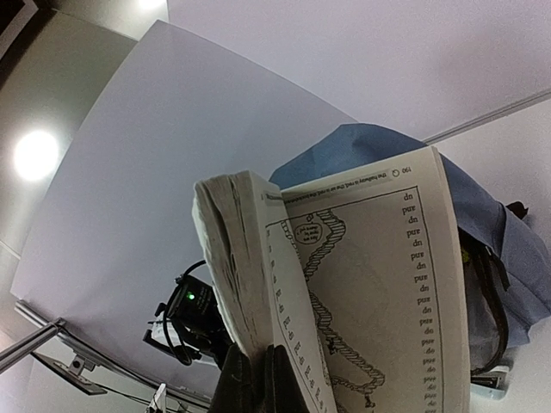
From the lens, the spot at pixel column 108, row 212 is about 78.7 centimeters away.
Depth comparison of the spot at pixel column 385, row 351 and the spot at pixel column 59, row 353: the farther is the spot at pixel column 59, row 353.
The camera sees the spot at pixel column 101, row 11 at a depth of 135.7 centimeters.
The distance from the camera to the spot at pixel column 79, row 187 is 77.2 centimeters.
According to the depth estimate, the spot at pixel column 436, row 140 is 76.7 centimeters from the camera.
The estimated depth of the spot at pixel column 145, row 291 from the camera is 79.3 centimeters.
